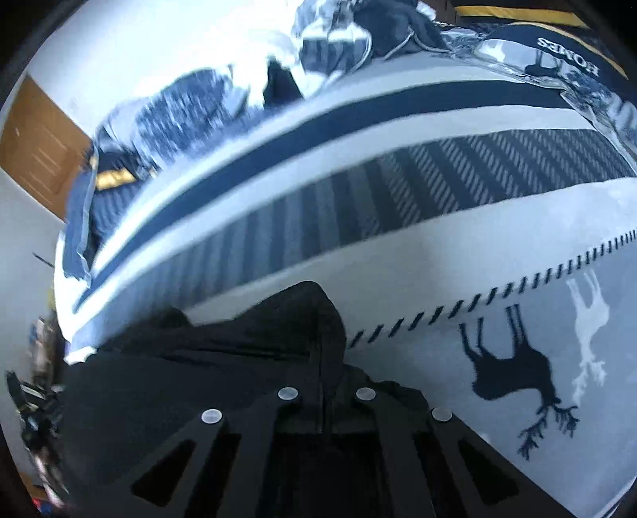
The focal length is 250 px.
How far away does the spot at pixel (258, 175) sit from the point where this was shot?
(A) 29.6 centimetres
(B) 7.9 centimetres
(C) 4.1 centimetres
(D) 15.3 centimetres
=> A
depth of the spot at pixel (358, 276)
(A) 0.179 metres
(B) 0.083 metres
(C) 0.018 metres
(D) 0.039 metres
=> A
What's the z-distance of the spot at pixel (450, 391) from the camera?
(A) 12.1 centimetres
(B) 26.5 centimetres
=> A
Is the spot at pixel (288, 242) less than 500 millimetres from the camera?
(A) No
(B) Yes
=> B
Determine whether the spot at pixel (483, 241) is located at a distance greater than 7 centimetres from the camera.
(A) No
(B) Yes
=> B
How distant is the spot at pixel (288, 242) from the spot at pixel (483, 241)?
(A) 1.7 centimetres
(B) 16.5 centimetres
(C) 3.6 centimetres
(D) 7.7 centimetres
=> B
